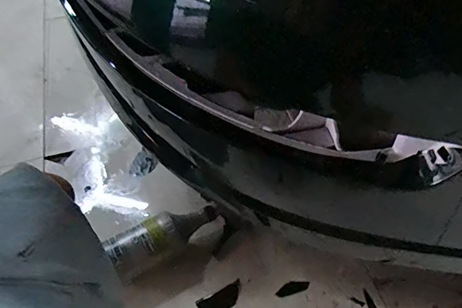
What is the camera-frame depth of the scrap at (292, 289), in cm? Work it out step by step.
Edges: (275, 293), (309, 282)
Physical size across the line of sight ≈ 6.8 cm
Apparent size = √((309 - 275)² + (293 - 282)²) = 36 px
Focal length ≈ 400 px
Depth = focal length · physical size / apparent size = 400 · 6.8 / 36 = 75.6 cm
